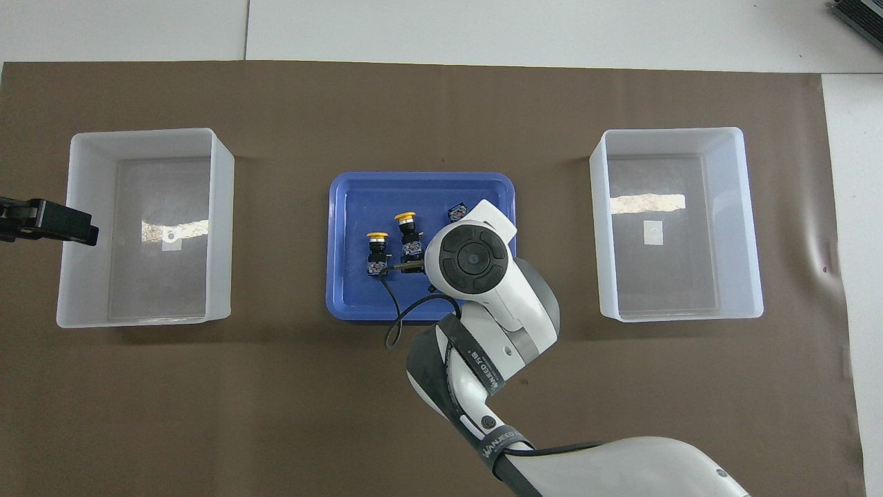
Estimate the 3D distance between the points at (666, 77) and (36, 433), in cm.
132.4
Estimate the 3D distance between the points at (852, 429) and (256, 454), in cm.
106.0
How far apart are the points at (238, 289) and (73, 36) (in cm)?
62.3
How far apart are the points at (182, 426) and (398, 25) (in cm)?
84.7
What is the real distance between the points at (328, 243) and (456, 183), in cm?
26.1
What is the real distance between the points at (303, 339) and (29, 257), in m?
0.527
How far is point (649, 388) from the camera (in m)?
0.853
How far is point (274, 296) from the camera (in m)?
0.862
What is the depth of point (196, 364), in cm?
84.4
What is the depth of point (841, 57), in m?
0.938
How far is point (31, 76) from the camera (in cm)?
92.9
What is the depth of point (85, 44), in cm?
94.0
